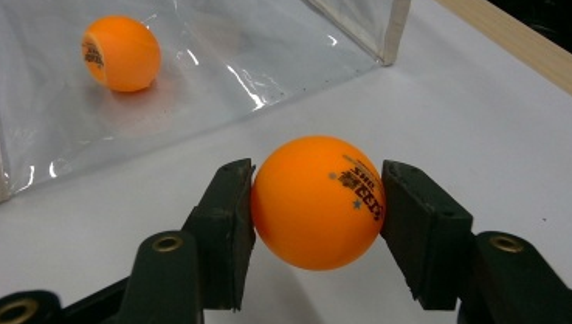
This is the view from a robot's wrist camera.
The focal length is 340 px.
Measured from the camera, point (304, 103) sits behind point (479, 268) by fourteen centimetres.
Of the two, point (341, 31) and point (442, 103), the farther is point (341, 31).
From the lens, point (451, 222) is about seven centimetres away.
Point (341, 298) appears at a camera distance of fourteen centimetres.
The range from the camera to point (151, 172) is seventeen centimetres.
